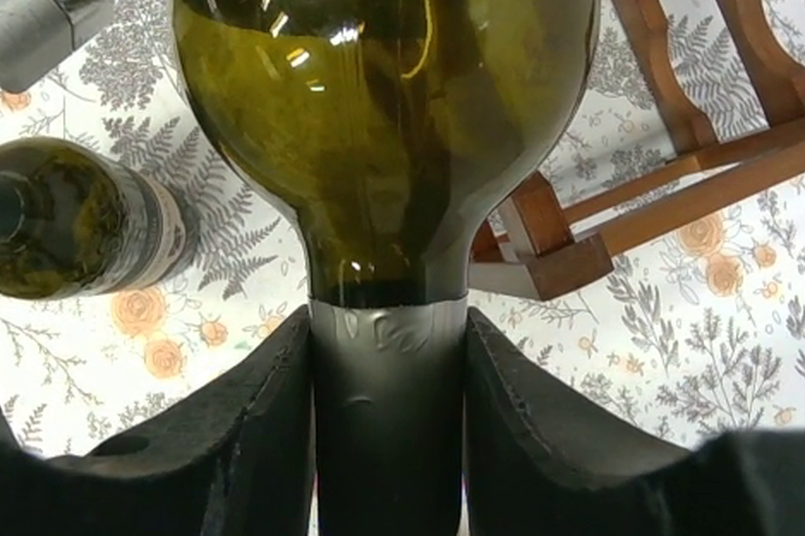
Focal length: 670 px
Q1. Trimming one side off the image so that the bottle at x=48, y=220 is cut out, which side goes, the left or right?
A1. Left.

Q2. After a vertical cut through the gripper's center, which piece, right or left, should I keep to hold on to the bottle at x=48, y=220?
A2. Left.

